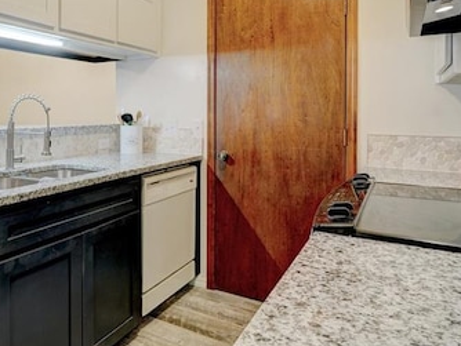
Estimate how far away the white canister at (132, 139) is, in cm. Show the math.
Endpoints: (131, 124), (131, 155)
True span ≈ 22.2 cm
Span in the image = 155 - 124 = 31 px
Focal length ≈ 380 px
Depth = focal length * true span / span in the image = 380 * 22.2 / 31 = 272.1 cm
